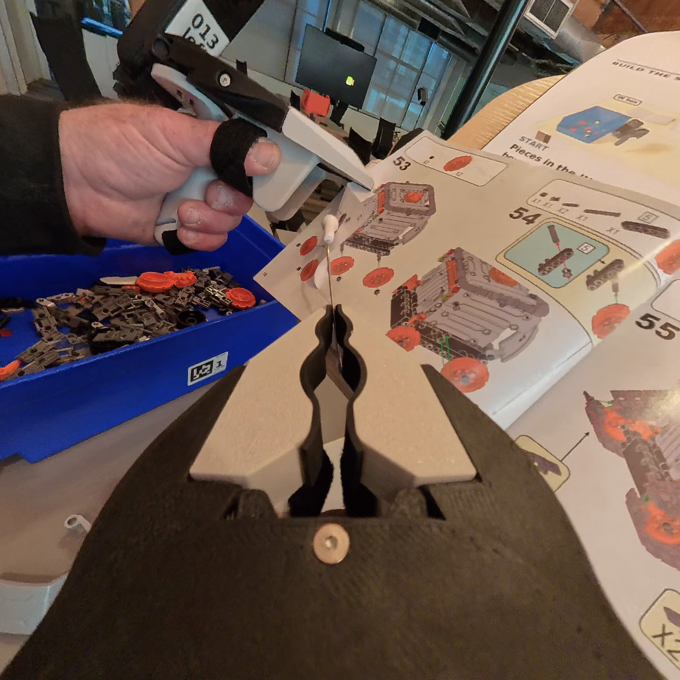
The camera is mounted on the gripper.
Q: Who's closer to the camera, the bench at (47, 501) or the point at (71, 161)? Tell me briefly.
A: Going with the point at (71, 161).
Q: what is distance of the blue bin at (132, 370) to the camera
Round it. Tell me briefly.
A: Maybe 22 cm.
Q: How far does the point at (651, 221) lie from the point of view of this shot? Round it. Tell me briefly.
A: Close to 13 cm.
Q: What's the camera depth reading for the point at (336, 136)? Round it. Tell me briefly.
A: Depth: 430 cm.
